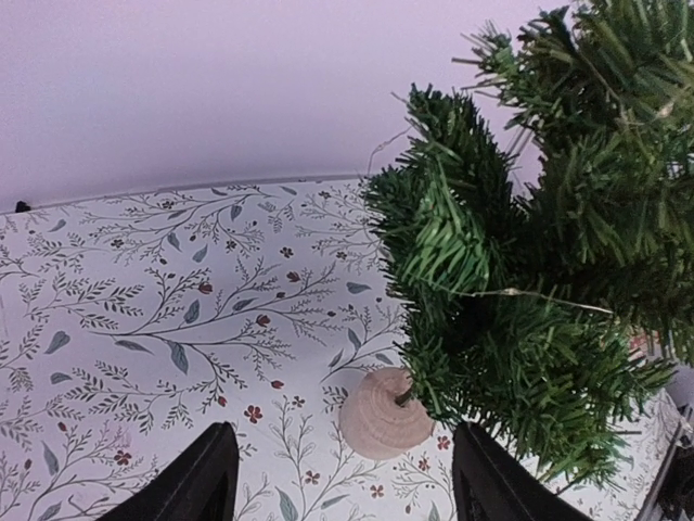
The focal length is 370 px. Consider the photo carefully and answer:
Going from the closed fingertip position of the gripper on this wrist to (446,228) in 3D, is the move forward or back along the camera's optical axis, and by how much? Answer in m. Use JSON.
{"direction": "forward", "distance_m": 0.021}

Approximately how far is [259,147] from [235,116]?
68mm

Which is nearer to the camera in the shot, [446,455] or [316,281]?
[446,455]

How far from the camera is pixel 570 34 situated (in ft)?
0.382

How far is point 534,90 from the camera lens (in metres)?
0.126

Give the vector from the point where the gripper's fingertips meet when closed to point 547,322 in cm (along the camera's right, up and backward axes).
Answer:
(6.8, 2.9, -1.7)

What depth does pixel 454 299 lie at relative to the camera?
0.151 metres

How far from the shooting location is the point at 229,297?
0.391 meters

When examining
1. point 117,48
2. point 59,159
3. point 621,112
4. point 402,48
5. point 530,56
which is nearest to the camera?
point 621,112

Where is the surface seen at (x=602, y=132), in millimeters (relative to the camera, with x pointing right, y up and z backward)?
(90, 43, -103)

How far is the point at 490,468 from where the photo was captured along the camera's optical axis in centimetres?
7.0

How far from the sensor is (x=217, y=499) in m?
0.080

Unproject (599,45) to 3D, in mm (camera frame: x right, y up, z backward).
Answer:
(95, 78, -99)

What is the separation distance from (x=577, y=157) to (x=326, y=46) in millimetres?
432

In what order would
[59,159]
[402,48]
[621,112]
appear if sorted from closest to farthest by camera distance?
[621,112], [59,159], [402,48]

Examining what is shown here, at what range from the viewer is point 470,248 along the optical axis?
0.128 m

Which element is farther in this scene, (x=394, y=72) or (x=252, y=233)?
(x=394, y=72)

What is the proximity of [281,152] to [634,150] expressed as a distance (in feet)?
1.678

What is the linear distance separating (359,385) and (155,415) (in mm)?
187

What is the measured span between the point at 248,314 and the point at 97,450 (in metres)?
0.211

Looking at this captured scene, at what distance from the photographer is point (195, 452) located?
0.245ft

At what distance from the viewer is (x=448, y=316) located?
0.152 m

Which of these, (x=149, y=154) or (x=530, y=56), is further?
(x=149, y=154)

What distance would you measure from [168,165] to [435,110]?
43.8cm

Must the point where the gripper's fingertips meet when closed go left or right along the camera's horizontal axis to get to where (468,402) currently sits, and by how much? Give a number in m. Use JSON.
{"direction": "right", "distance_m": 0.049}

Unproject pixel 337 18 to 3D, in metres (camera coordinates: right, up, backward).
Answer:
(-0.008, 0.310, -0.417)

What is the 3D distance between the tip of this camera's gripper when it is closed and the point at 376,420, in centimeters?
22.3
